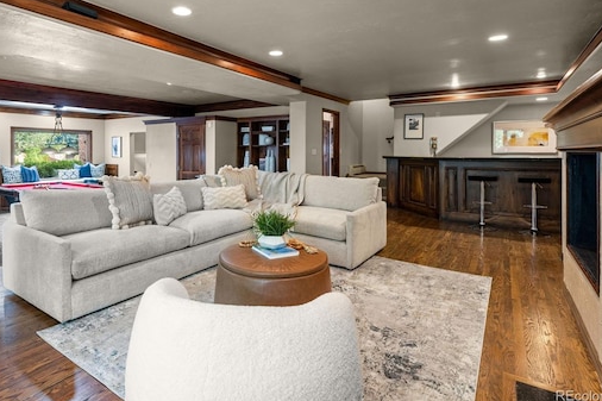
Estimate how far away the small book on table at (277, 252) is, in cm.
254.1
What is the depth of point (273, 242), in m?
2.570
